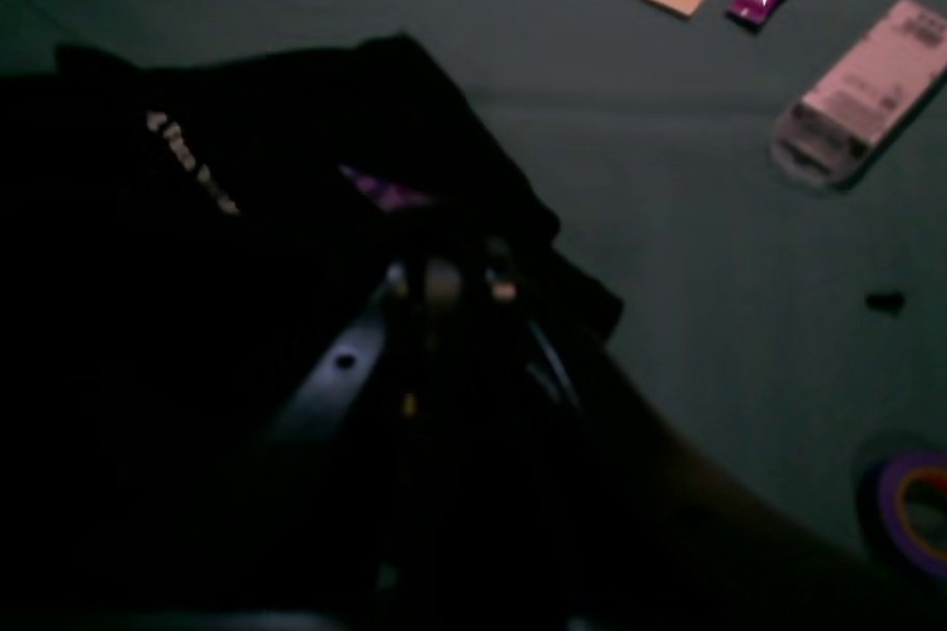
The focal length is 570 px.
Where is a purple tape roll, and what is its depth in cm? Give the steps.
Location: (919, 470)
Opposite edges: (940, 454), (940, 578)
Size in pixels = 578 − 454 = 124 px
Real size ≈ 5.0 cm
Depth = focal length × real size / size in pixels = 570 × 5.0 / 124 = 23.0 cm
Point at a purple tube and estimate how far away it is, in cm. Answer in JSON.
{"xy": [753, 6], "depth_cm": 36.6}
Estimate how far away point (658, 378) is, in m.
0.28
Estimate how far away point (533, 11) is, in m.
0.38
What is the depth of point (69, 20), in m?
0.39
